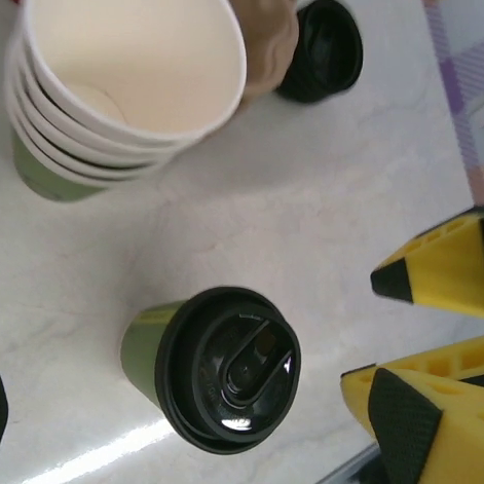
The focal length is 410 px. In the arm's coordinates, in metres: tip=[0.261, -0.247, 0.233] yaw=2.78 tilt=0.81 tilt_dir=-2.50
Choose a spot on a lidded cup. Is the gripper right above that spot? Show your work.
Lidded cup: at (222, 370)
Spot straight below the gripper: (33, 345)
Gap right in the image ≈ 0.072 m
Gap up in the image ≈ -0.009 m
Image right, in the arm's axes = (cos(yaw), sin(yaw)) = (cos(2.78), sin(2.78)) = (-0.935, 0.354)
Image up, in the arm's axes = (-sin(yaw), cos(yaw)) = (-0.354, -0.935)
Move = gap right × image right + gap up × image up = 0.072 × (-0.935, 0.354) + (-0.009) × (-0.354, -0.935) = (-0.064, 0.034) m
Goal = tip + move = (0.261, -0.247) + (-0.064, 0.034) = (0.197, -0.213) m
Length of the move = √((-0.064)² + 0.034²) = 0.072 m
Lined up (within 0.02 m)? 0.072 ≥ 0.02, so no
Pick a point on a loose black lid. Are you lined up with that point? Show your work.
Loose black lid: at (325, 49)
Spot straight below the gripper: (33, 345)
Gap right in the image ≈ 0.245 m
Gap up in the image ≈ 0.276 m
Image right, in the arm's axes = (cos(yaw), sin(yaw)) = (cos(2.78), sin(2.78)) = (-0.935, 0.354)
Image up, in the arm's axes = (-sin(yaw), cos(yaw)) = (-0.354, -0.935)
Move = gap right × image right + gap up × image up = 0.245 × (-0.935, 0.354) + 0.276 × (-0.354, -0.935) = (-0.327, -0.171) m
Goal = tip + move = (0.261, -0.247) + (-0.327, -0.171) = (-0.066, -0.418) m
Length of the move = √((-0.327)² + (-0.171)²) = 0.369 m
Lined up (within 0.02 m)? 0.369 ≥ 0.02, so no
